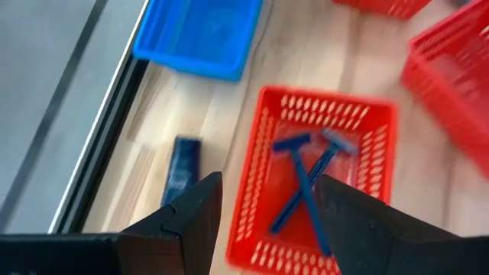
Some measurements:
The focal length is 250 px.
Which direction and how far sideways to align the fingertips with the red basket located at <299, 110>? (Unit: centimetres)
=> Relative to the jaws, the side-to-side position of the red basket located at <299, 110> is 4.1 cm to the right.
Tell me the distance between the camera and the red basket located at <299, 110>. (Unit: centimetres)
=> The depth of the red basket located at <299, 110> is 24.0 cm.
